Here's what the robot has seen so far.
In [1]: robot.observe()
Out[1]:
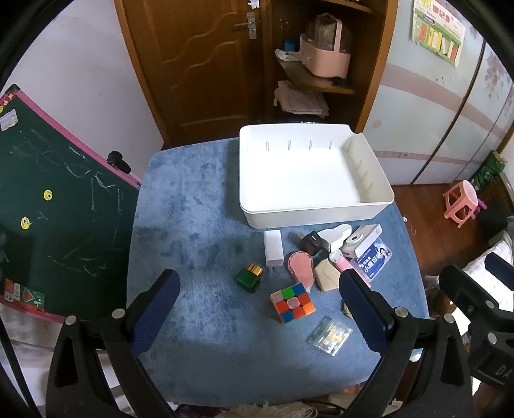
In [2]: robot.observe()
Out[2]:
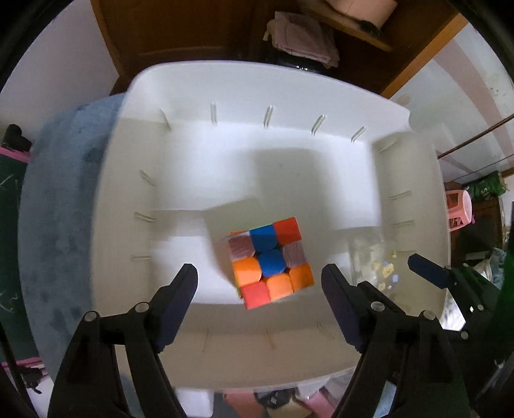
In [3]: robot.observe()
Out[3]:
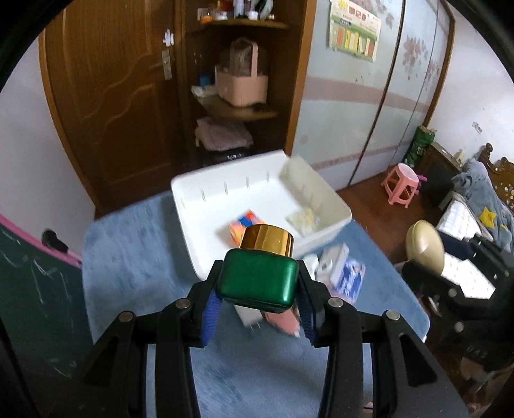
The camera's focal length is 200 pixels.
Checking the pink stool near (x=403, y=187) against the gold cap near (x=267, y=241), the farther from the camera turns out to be the pink stool.
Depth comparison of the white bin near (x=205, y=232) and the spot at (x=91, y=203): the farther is the spot at (x=91, y=203).
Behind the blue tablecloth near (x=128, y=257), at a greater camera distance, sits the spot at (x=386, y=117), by 0.754 metres.
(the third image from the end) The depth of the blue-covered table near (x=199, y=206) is 0.459 metres.
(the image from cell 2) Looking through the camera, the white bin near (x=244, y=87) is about 0.169 metres away.
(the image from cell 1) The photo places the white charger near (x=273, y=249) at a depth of 0.354 metres.
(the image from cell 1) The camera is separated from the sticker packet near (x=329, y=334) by 0.313 metres.
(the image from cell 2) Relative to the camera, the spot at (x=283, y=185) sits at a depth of 0.221 metres.
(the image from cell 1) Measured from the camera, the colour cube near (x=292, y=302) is 0.304 metres away.
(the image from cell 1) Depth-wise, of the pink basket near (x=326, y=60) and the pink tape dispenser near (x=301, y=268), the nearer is the pink tape dispenser.
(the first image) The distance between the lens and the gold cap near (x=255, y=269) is 0.362 metres.
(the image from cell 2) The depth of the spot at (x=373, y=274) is 0.211 metres.
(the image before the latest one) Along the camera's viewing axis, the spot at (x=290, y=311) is 0.198 metres out.
